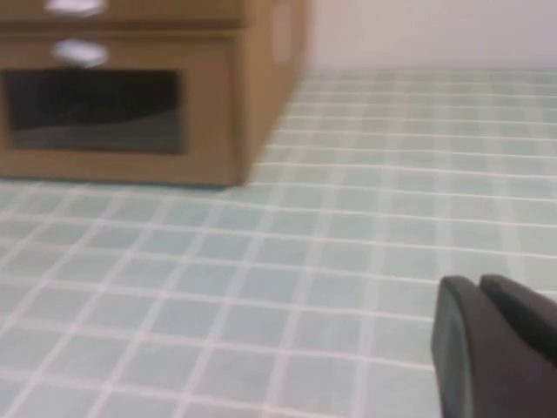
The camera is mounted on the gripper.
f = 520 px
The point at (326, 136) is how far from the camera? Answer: 59.0 cm
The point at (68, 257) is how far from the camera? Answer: 42.5 cm
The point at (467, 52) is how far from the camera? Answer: 74.6 cm
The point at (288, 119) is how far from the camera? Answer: 63.4 cm
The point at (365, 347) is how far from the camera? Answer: 32.9 cm
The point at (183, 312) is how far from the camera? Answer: 36.4 cm
